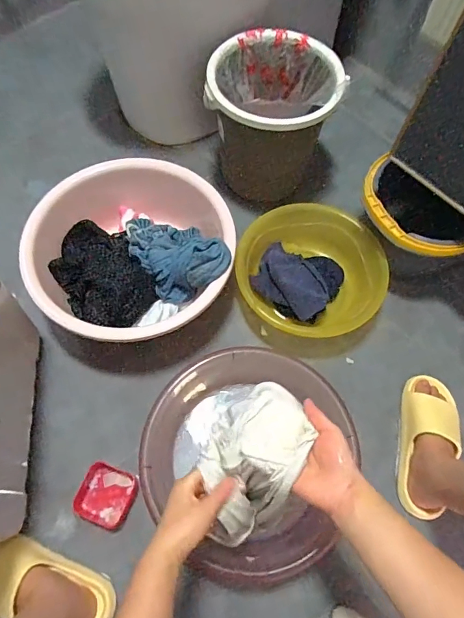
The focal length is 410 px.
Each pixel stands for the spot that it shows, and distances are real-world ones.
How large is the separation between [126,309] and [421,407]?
59.0 cm

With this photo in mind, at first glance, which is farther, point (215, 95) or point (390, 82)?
point (390, 82)

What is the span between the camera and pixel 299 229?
917mm

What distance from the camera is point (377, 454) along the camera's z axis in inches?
31.90

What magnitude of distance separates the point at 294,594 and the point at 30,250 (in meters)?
0.77

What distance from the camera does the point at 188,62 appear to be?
96.4 cm

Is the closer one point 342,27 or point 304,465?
point 304,465

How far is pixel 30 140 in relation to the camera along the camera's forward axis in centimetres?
101.5

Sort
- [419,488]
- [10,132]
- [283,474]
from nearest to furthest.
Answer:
[283,474]
[419,488]
[10,132]

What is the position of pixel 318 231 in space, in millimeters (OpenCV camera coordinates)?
(192, -172, 899)

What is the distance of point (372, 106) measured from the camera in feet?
3.78

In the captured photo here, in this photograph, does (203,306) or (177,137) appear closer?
(203,306)

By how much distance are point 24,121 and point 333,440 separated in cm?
104.1

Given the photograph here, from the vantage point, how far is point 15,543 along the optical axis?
64.9cm

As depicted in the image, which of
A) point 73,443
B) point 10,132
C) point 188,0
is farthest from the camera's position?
point 10,132

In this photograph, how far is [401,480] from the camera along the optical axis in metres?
0.74

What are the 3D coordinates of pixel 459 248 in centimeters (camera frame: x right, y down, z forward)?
(40.1, -10.6, 71.9)

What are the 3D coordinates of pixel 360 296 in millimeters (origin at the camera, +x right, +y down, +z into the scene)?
(268, -26, 846)

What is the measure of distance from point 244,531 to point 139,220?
618mm

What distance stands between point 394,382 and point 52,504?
699mm

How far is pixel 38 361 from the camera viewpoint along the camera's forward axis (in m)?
0.80

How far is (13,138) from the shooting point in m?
1.01

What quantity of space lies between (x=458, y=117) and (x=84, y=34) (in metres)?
0.84
